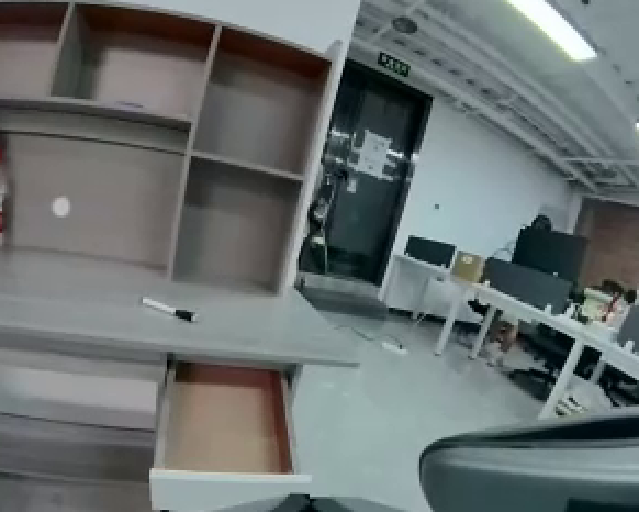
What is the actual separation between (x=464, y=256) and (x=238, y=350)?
2.838 metres

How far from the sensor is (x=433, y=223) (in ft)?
13.775

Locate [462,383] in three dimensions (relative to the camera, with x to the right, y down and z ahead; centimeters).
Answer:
(114.8, 96.9, 237.3)

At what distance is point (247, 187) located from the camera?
33.07 inches

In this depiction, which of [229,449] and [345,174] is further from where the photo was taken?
[345,174]

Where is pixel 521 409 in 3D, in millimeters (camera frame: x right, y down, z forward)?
(1564, 1097, 2113)

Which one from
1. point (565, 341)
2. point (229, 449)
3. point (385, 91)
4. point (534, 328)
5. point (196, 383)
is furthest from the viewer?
point (385, 91)

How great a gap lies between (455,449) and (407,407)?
194.4 centimetres

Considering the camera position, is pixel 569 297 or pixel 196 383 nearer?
pixel 196 383

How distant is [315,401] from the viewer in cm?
163.2

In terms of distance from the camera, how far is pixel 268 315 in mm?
616

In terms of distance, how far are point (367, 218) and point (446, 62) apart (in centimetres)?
197.5

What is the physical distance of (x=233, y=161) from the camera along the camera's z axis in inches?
27.30

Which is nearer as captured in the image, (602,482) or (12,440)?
(602,482)

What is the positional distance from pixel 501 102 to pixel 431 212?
1604 millimetres

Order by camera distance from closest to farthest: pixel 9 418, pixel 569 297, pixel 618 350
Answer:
pixel 9 418, pixel 618 350, pixel 569 297

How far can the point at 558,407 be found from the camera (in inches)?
69.54

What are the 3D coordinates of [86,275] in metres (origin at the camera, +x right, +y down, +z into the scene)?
(-0.460, 0.020, 0.583)

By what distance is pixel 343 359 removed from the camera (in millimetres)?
496

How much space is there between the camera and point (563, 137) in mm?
3960

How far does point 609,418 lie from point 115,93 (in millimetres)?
960

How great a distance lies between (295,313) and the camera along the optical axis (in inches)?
26.70

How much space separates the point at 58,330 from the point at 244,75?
70.3 centimetres
